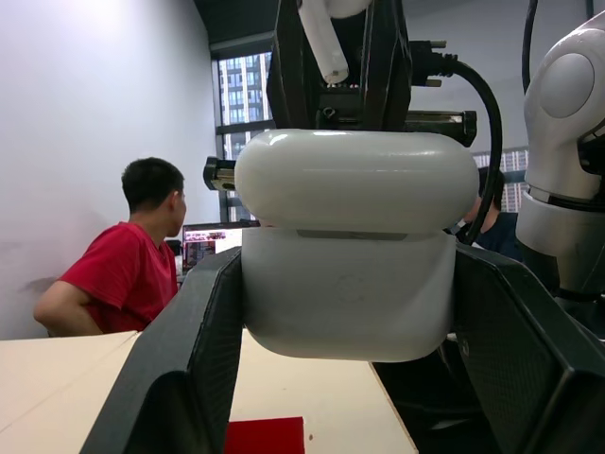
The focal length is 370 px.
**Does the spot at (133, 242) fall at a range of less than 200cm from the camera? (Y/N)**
Y.

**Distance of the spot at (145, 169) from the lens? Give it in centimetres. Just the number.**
100.5

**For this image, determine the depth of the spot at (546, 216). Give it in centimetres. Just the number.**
27.6

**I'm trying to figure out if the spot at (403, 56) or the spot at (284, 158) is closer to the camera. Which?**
spot at (284, 158)

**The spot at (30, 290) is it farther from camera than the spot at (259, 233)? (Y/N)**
Y.

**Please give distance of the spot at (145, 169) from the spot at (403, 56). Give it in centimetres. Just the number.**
100.1

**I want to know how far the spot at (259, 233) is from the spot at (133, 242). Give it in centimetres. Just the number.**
95.6

